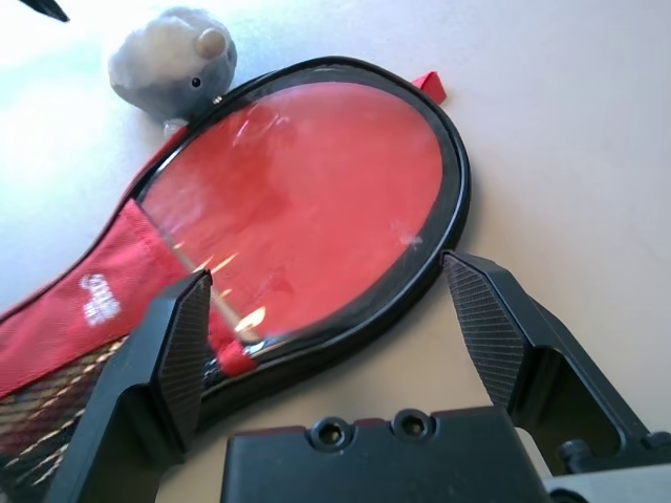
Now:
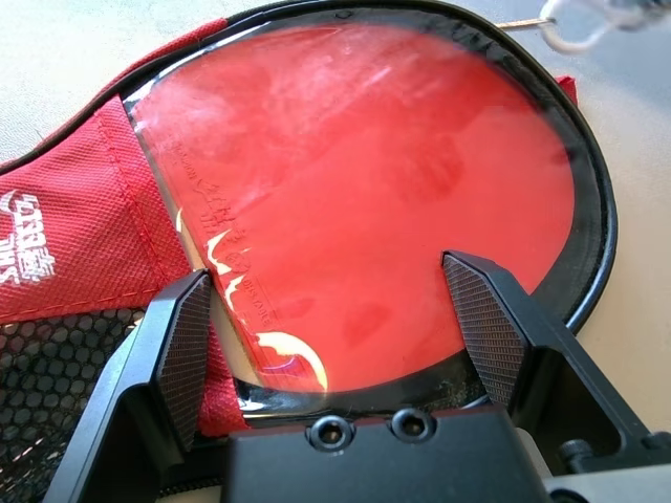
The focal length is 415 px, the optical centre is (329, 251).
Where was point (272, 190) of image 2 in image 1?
[271, 237]
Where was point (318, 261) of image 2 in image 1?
[309, 271]
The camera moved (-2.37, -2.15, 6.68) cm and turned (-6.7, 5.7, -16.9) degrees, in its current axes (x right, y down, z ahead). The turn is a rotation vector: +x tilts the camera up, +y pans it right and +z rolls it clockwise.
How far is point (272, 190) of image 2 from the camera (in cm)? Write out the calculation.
Same point in image 1: (271, 237)
Lens distortion: small
Without the rotation = (271, 237) rotated by (6.7, -5.7, 16.9) degrees = (242, 165)
Disparity in x = 242 - 272 = -30 px
Pixels from centre = 242 - 329 = -87 px
Depth = (focal length * move right - pixels from centre * move ahead) / disparity = (415 * (-2.37) - (-87) * 6.68) / (-30) = (-983.55 - (-581.16)) / (-30) = -402.39 / (-30) = 13.4 cm
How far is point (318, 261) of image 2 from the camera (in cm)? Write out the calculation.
Same point in image 1: (309, 271)
Lens distortion: small
Without the rotation = (309, 271) rotated by (6.7, -5.7, 16.9) degrees = (270, 210)
Disparity in y = 210 - 261 = -51 px
Pixels from centre = 210 - 251 = -41 px
Depth = (focal length * move down - pixels from centre * move ahead) / disparity = (415 * (-2.15) - (-41) * 6.68) / (-51) = (-892.25 - (-273.88)) / (-51) = -618.37 / (-51) = 12.1 cm
